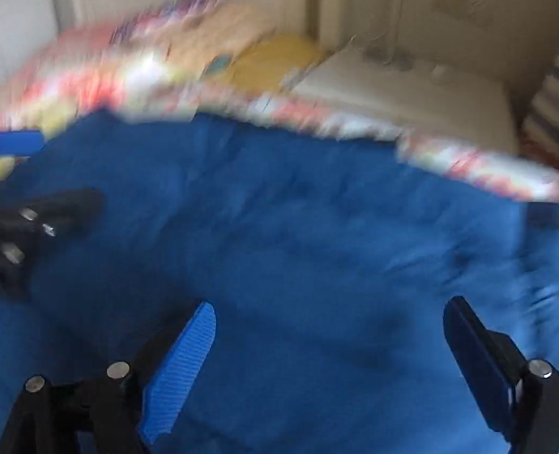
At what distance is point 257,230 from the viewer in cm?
18.8

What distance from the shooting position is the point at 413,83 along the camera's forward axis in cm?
71.4

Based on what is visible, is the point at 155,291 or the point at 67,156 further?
the point at 67,156

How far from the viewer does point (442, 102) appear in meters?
0.656

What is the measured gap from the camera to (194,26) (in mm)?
820

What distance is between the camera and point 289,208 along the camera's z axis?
0.646 ft

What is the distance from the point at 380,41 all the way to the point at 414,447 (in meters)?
1.027

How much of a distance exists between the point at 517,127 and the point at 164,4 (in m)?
1.127

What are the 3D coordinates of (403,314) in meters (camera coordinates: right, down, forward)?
(0.058, 0.042, 0.145)

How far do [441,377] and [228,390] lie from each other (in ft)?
0.317

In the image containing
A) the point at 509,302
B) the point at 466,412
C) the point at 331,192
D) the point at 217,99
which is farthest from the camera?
the point at 217,99

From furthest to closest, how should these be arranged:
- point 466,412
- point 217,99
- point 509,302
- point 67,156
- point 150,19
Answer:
point 150,19 > point 217,99 > point 67,156 > point 509,302 > point 466,412

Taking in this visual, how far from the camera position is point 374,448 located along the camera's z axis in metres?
0.113

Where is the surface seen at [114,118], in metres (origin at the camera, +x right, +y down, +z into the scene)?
(-0.171, -0.105, 0.292)

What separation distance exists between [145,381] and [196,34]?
0.941 meters

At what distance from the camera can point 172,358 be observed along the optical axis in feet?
0.269

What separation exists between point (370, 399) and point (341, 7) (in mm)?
1019

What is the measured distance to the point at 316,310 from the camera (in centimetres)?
15.4

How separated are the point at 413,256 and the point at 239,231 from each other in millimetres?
98

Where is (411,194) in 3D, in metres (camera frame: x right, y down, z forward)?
(0.081, -0.020, 0.193)

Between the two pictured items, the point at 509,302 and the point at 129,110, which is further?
the point at 129,110

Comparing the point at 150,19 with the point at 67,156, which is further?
the point at 150,19

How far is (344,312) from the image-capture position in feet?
0.493
